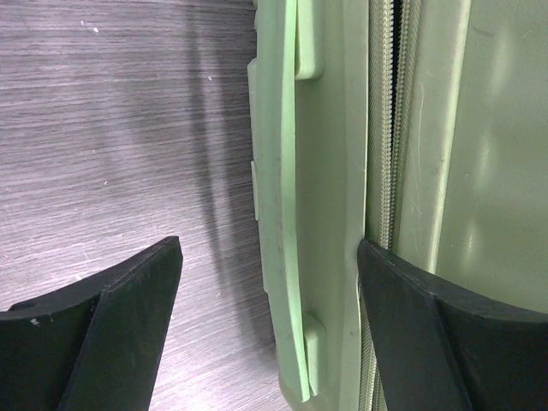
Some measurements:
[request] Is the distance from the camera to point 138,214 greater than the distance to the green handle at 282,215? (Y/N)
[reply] Y
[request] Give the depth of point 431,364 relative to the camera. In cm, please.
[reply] 8.1 centimeters
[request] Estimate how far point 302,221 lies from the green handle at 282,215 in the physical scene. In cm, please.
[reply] 3.2 centimeters
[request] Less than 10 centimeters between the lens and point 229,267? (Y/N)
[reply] N
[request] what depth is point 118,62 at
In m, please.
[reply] 0.186 meters
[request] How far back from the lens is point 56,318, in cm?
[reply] 6.3 centimeters
